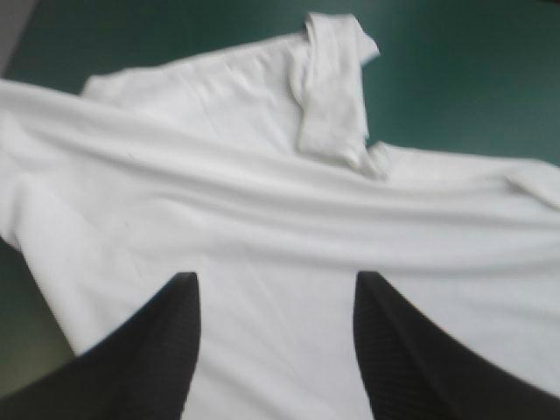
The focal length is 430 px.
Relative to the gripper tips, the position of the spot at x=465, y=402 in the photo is lower.
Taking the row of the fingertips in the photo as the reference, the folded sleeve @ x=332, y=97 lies above it.
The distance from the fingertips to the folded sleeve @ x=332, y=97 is 35.6 cm.
